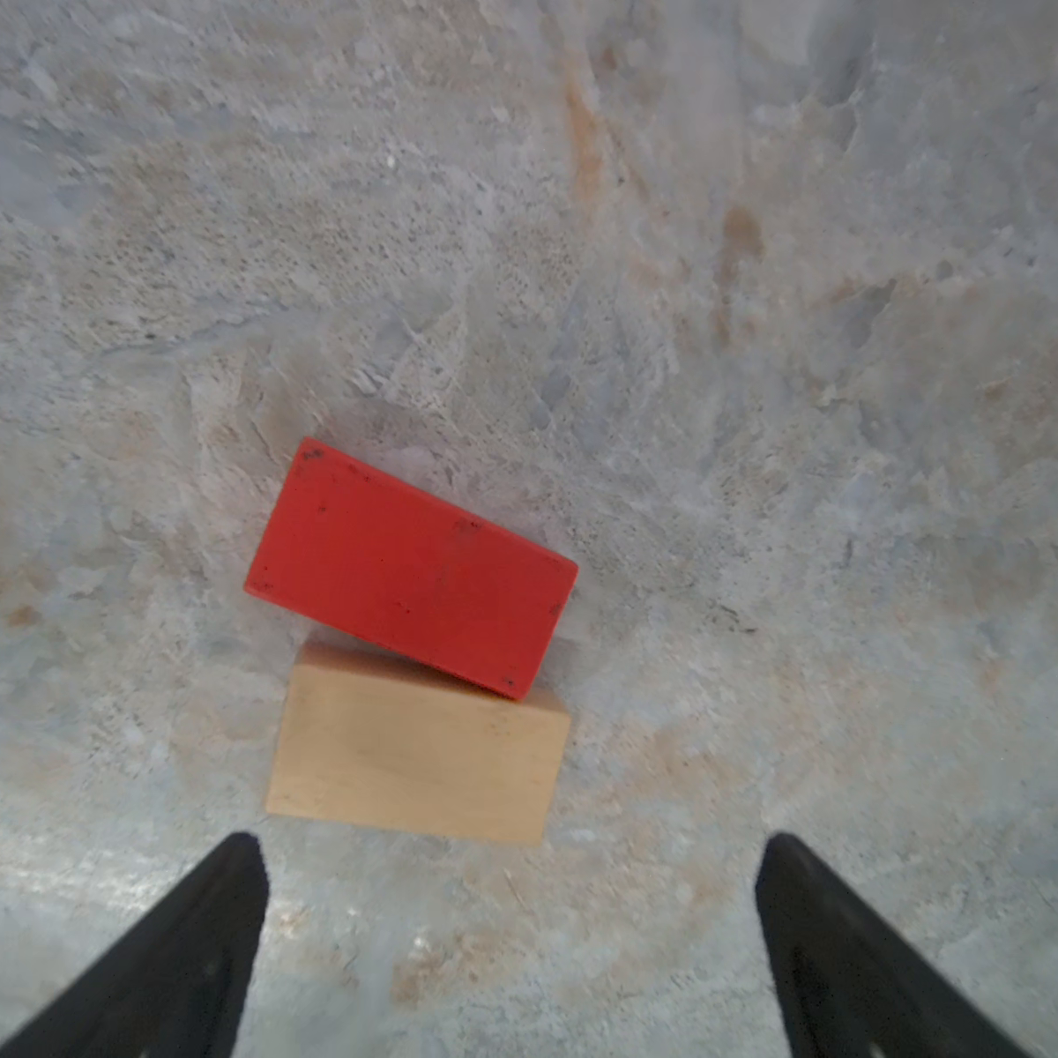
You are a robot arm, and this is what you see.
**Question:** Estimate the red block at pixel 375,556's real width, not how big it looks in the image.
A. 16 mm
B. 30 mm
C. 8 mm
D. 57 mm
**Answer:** B

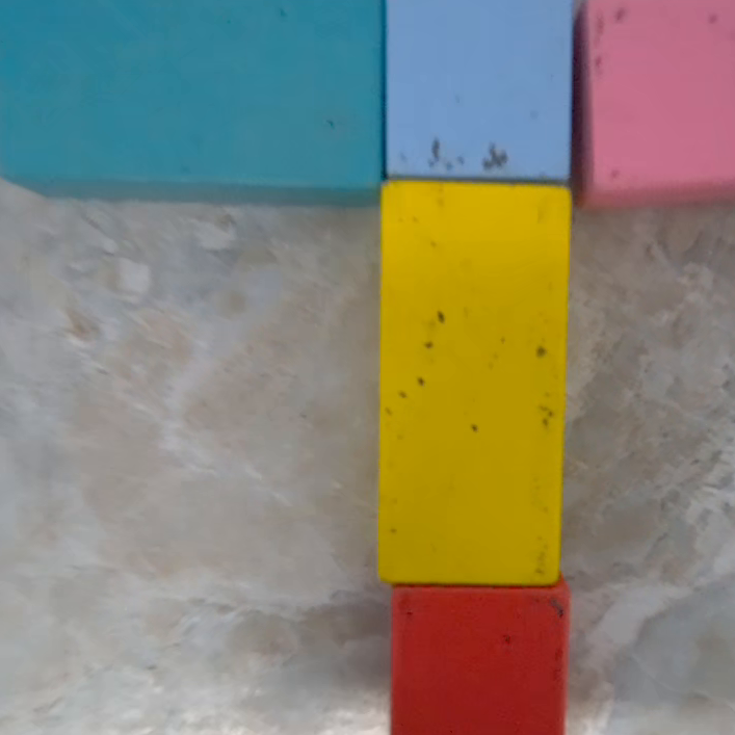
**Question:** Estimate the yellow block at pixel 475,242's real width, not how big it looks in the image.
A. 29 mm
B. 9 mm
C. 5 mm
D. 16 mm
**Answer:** A

